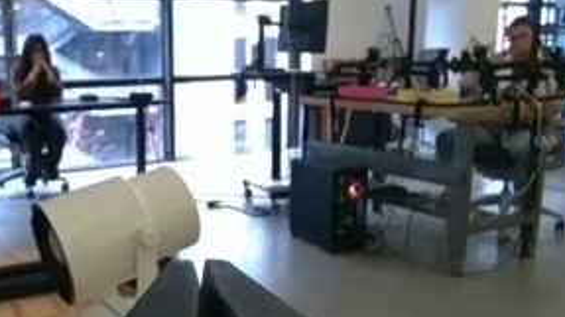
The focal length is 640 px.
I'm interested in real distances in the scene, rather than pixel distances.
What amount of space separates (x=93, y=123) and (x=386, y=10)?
225.3cm

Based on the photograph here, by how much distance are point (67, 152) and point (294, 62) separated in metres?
1.595

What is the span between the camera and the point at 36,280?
0.734m

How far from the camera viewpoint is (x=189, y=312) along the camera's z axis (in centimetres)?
8.4

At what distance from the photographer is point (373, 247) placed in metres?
3.646

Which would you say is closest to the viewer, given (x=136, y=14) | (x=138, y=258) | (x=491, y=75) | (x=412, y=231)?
(x=138, y=258)

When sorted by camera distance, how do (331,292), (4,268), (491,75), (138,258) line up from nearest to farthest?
(138,258) < (4,268) < (331,292) < (491,75)

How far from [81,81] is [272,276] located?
2150 millimetres

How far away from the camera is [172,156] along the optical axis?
4.793 m

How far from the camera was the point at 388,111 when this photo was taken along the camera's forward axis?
11.229 feet

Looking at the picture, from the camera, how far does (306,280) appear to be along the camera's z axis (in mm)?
3112

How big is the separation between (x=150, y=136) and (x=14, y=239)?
1769 mm

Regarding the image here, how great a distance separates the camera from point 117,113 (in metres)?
4.357

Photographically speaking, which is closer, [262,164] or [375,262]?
[375,262]

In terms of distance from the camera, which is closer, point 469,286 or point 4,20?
point 469,286

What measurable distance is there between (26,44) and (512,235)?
304.8 cm

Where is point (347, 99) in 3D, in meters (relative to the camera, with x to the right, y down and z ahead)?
(0.335, -0.322, 3.707)

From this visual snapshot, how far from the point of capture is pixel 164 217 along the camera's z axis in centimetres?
62.6

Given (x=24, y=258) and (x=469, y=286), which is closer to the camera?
(x=24, y=258)

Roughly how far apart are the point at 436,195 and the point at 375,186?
328 millimetres

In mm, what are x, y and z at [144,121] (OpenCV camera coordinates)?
(-961, -262, 4407)

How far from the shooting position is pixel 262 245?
11.804ft

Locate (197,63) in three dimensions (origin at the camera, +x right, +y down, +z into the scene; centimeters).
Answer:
(-64.5, -70.8, 484.0)
